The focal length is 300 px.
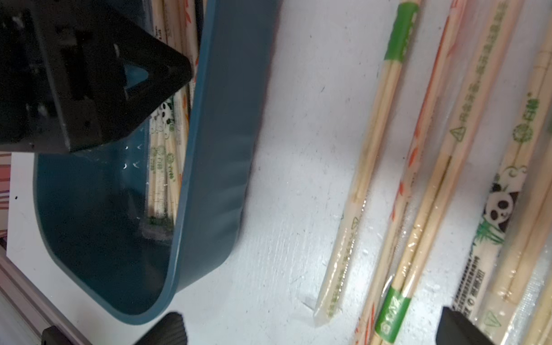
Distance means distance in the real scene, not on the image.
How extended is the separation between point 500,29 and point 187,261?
0.19 metres

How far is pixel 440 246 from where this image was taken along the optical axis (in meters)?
0.15

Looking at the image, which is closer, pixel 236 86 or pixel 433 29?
pixel 433 29

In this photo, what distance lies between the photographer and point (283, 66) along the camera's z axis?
193mm

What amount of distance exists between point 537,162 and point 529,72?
38 millimetres

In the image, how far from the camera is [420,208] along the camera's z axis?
5.83 inches

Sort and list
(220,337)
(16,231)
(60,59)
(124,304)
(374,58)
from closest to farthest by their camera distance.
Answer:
1. (60,59)
2. (374,58)
3. (124,304)
4. (220,337)
5. (16,231)

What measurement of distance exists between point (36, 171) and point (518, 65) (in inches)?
12.72

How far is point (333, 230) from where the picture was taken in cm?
18.1

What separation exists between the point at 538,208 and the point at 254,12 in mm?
166

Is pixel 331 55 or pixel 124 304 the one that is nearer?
pixel 331 55

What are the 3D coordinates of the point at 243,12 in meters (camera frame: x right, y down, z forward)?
(-0.016, -0.078, 0.159)

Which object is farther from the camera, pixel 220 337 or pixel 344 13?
pixel 220 337

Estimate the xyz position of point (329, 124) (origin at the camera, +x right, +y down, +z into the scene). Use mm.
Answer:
(32, -27, 177)

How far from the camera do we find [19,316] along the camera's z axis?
0.46m

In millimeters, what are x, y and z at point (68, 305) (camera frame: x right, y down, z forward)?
(-226, 137, 382)

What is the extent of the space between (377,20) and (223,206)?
0.437ft

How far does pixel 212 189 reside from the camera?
17.6 centimetres

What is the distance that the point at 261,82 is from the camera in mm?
192

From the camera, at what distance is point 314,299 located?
192mm

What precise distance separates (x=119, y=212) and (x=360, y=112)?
0.23 meters

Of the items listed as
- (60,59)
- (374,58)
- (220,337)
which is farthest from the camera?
(220,337)

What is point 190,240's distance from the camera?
170 mm
